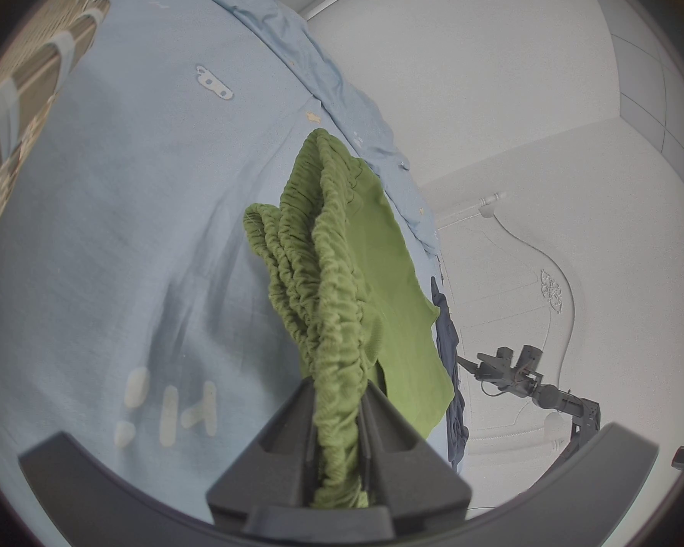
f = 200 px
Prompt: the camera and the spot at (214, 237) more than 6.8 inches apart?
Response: no

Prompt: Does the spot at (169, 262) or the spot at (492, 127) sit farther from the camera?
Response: the spot at (492, 127)

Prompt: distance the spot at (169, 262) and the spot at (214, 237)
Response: approx. 1.2 inches

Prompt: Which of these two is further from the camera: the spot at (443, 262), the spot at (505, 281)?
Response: the spot at (443, 262)

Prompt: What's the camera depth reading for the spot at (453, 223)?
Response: approx. 47.4 inches

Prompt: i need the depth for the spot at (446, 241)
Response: approx. 46.6 inches

